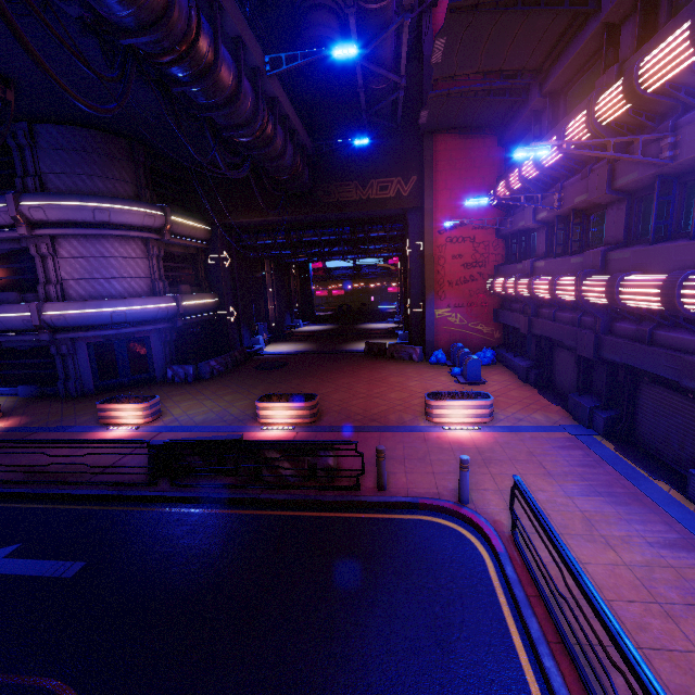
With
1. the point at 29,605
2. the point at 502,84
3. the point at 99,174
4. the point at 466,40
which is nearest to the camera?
the point at 29,605

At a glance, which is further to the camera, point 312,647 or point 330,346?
point 330,346

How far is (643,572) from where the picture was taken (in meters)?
5.67

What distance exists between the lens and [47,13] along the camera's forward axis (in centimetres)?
970

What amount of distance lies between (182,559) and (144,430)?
724cm

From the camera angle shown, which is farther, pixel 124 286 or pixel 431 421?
pixel 124 286

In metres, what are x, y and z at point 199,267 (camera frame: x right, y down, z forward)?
(-9.95, -5.36, 23.33)

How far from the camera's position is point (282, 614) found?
5484 mm

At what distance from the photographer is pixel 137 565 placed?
662 cm

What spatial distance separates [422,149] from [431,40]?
196 inches

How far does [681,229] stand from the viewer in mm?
8180

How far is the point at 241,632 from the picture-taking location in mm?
5223

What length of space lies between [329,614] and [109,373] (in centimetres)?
1770

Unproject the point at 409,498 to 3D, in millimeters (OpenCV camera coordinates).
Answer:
(1418, 3440, 7891)

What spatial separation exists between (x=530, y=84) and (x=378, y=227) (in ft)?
41.3

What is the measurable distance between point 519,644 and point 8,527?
10.6 m

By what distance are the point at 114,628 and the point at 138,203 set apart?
57.5 ft

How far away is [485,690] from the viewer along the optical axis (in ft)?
14.2

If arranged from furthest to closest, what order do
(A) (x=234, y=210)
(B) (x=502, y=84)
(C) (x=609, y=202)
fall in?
(A) (x=234, y=210), (B) (x=502, y=84), (C) (x=609, y=202)

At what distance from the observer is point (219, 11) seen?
30.0 ft

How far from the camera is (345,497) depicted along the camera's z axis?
317 inches

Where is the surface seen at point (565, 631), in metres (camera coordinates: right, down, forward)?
(2.96, 3.86, 4.72)

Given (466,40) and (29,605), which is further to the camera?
(466,40)
